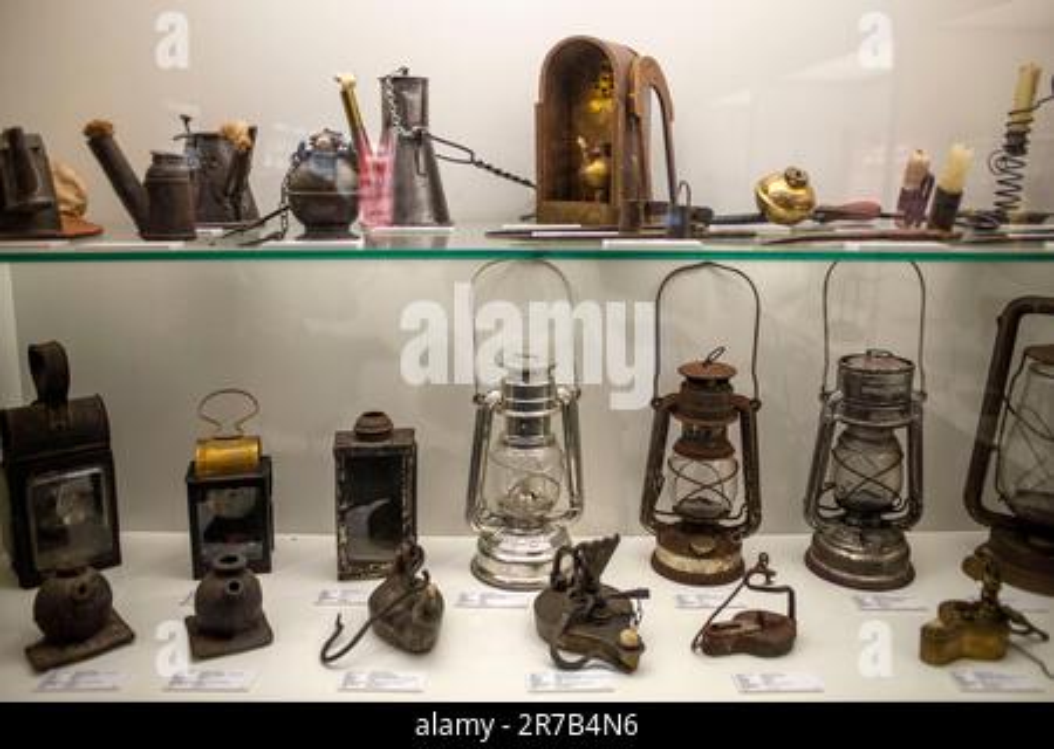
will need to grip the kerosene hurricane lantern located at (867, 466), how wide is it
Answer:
0.12 metres
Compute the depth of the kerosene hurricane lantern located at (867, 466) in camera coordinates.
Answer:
1.73 metres
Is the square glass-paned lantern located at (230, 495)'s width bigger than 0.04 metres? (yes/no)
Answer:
yes
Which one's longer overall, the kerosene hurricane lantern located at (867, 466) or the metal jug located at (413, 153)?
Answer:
the kerosene hurricane lantern
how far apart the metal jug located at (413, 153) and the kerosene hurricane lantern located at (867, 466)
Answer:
0.61 metres
